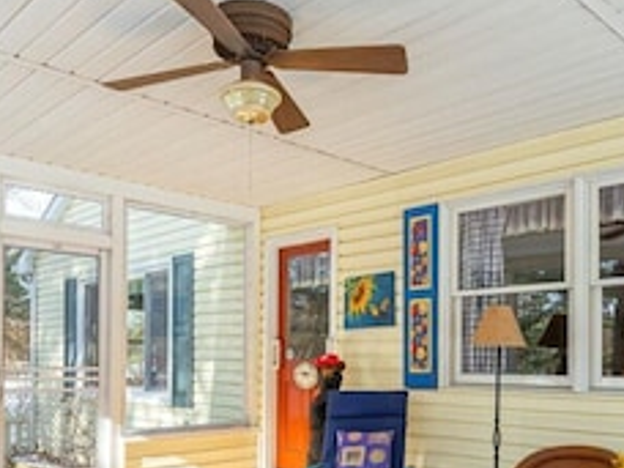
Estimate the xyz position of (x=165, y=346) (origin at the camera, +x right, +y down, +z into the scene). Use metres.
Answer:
(-1.30, 1.08, 6.20)

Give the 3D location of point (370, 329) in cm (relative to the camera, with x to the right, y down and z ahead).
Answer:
(49, 81, 535)

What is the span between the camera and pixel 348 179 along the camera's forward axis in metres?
5.50

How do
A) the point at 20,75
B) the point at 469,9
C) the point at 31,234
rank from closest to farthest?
1. the point at 469,9
2. the point at 20,75
3. the point at 31,234

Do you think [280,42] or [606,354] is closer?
[280,42]

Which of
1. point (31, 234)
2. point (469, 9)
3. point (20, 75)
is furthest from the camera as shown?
point (31, 234)

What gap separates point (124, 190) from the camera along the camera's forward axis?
18.7 feet

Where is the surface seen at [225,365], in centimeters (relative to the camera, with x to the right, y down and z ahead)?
(-78, 128, 629)

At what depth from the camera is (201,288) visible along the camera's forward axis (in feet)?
21.3

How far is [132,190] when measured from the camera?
576 cm

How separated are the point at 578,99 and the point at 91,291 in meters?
3.80

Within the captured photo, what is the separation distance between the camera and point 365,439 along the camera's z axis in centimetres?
436

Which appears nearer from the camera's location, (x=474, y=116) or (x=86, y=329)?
(x=474, y=116)

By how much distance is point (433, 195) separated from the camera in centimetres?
505

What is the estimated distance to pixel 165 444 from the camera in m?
5.55

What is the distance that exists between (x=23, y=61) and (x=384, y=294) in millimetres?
2870

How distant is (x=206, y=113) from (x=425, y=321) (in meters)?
2.09

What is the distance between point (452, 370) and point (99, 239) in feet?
9.55

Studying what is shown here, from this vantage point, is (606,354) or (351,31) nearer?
(351,31)

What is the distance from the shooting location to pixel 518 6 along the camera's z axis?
2948mm

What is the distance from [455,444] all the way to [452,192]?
180cm

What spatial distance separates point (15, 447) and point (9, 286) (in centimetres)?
118

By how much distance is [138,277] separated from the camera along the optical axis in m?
6.25
